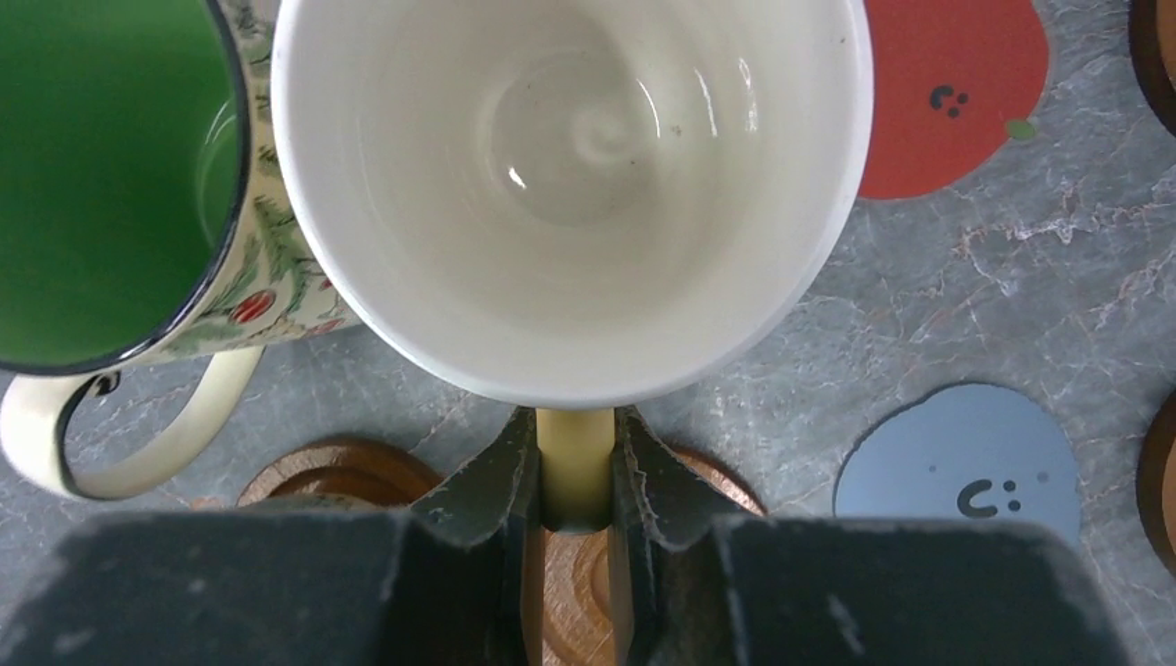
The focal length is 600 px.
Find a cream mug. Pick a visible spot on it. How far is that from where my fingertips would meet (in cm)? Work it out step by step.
Where the fingertips would meet: at (578, 402), depth ~ 15.0 cm
Cream mug: at (573, 165), depth ~ 11.6 cm
Forward = object depth - fingertip depth = 11.6 - 15.0 = -3.4 cm
Right of the fingertips ~ -0.1 cm
Down from the fingertips ~ -4.9 cm
Total distance = sqrt(forward**2 + right**2 + down**2) = sqrt((-3.4)**2 + (-0.1)**2 + (-4.9)**2) = 6.0 cm
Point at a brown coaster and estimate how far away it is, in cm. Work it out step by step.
Position in the image: (357, 468)
Edges: (261, 470), (435, 472)
Size in the image = sqrt((435 - 261)**2 + (472 - 470)**2) = 174 px
Actual size ~ 7.2 cm
Depth = focal length * actual size / size in the image = 600 * 7.2 / 174 = 24.8 cm
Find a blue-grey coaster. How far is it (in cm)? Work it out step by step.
Position in the image: (965, 458)
Edges: (860, 444), (1076, 470)
Size in the image = sqrt((1076 - 860)**2 + (470 - 444)**2) = 218 px
Actual size ~ 7.4 cm
Depth = focal length * actual size / size in the image = 600 * 7.4 / 218 = 20.4 cm
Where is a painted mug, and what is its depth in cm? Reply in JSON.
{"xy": [161, 267], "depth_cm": 19.7}
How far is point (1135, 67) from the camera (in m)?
0.196
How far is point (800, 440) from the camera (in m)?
0.223
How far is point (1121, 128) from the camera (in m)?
0.199
